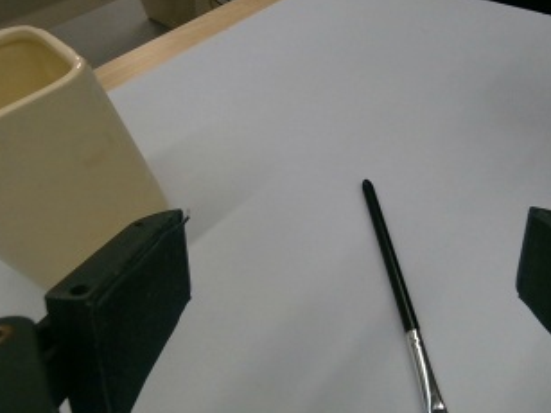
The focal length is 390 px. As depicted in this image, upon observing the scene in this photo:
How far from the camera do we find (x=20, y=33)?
0.204m

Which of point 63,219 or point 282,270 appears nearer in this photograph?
point 63,219

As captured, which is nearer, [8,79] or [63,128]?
[63,128]

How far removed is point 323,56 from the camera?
13.84 inches

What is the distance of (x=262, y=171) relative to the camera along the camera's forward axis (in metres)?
0.270

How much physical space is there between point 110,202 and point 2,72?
8.9 cm

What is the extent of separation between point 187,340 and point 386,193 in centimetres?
14.2

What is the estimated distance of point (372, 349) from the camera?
18.1cm

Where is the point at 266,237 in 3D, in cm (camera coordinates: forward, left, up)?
(23.3, 0.5, -1.9)

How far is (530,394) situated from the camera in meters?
0.156

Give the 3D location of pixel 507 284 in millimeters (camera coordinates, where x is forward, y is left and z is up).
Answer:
(188, -118, -40)

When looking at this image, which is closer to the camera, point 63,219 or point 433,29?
point 63,219

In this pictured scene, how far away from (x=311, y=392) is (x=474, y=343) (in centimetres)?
7.9

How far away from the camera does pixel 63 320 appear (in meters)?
0.064

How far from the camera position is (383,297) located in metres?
0.196

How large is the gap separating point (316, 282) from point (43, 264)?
13.5cm

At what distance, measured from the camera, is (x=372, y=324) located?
188 millimetres
